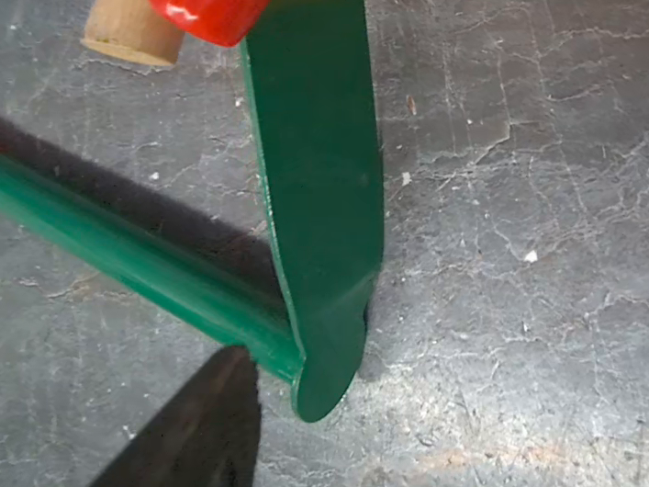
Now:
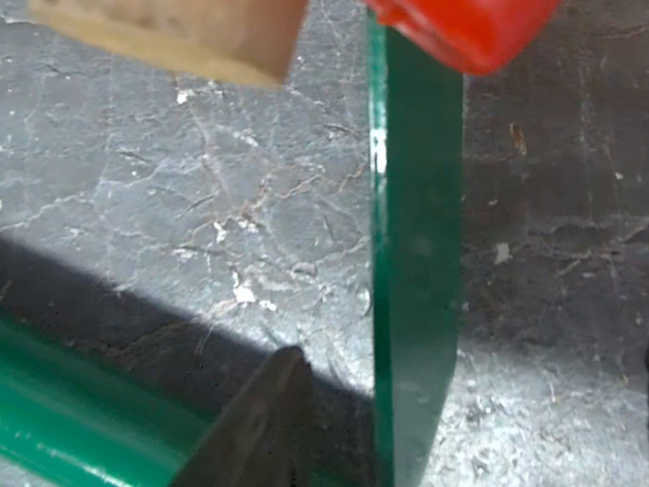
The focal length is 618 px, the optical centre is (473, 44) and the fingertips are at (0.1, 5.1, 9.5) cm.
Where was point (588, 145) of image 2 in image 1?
[450, 104]
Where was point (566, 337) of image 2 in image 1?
[445, 229]
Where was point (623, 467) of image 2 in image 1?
[482, 313]
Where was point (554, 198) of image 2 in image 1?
[433, 140]
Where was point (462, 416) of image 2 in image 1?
[388, 284]
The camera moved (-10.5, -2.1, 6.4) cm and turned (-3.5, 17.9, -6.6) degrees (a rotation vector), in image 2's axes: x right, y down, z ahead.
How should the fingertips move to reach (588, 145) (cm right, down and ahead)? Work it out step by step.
Same point in image 1: (450, 104)
Lens distortion: small
With the camera's turn undone = (450, 104) rotated by (3.5, -17.9, 6.6) degrees = (243, 54)
Parallax in x = 243 − 588 = -345 px
Pixels from centre = 243 − 473 = -230 px
Depth = (focal length × move right − pixels from centre × move ahead) / parallax = (618 × (-10.5) − (-230) × 6.4) / (-345) = (-6489 − (-1472)) / (-345) = -5017 / (-345) = 14.5 cm
Right of the camera ≈ 2.7 cm
Down from the camera ≈ 2.2 cm
Offset = (right, down, depth) − fingertips = (2.7, 2.2, 14.5) − (0.1, 5.1, 9.5) = (2.6, -2.9, 5.0) cm
Between the fingers? no
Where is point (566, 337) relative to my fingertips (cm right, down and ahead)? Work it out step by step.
Same point in image 1: (445, 229)
Lens distortion: small
With the camera's turn undone = (445, 229) rotated by (3.5, -17.9, 6.6) degrees = (224, 184)
Parallax in x = 224 − 566 = -342 px
Pixels from centre = 224 − 473 = -249 px
Depth = (focal length × move right − pixels from centre × move ahead) / parallax = (618 × (-10.5) − (-249) × 6.4) / (-342) = (-6489 − (-1593.6)) / (-342) = -4895.4 / (-342) = 14.3 cm
Right of the camera ≈ 2.2 cm
Down from the camera ≈ 6.3 cm
Offset = (right, down, depth) − fingertips = (2.2, 6.3, 14.3) − (0.1, 5.1, 9.5) = (2.1, 1.2, 4.8) cm
Between the fingers? no
